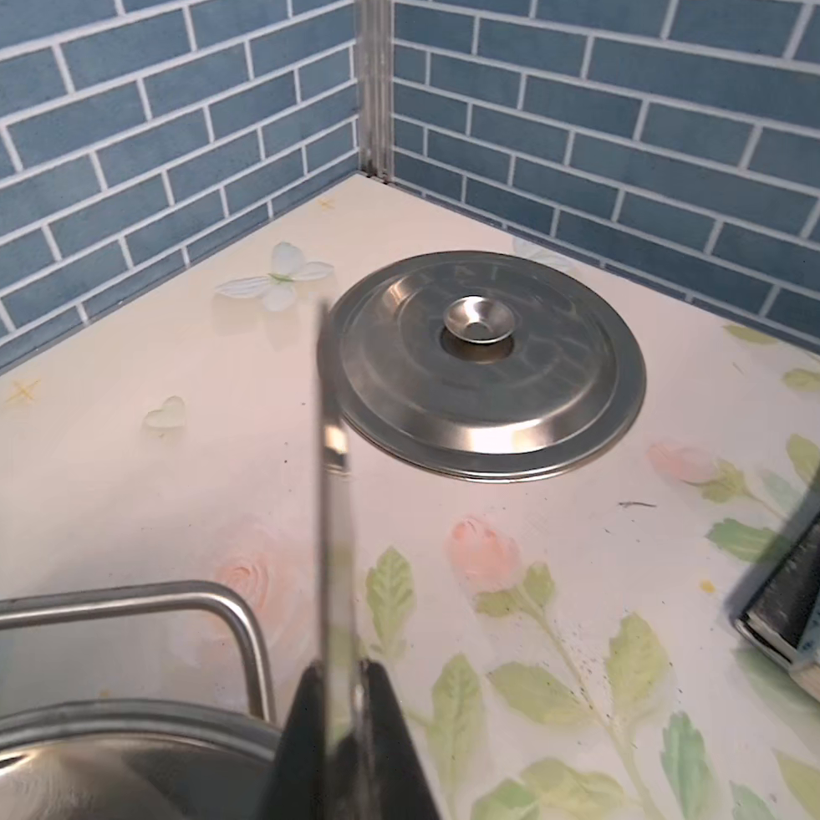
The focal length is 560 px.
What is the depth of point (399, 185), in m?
0.741
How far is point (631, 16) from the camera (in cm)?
47.0
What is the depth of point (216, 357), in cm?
48.1
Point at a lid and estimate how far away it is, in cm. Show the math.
Pixel: (487, 365)
Edge pixels: (334, 329), (640, 405)
Size in the image = √((640 − 334)² + (405 − 329)²) = 315 px
Real size ≈ 24.2 cm
Distance = focal length × real size ÷ size in the image = 560 × 24.2 ÷ 315 = 43.0 cm
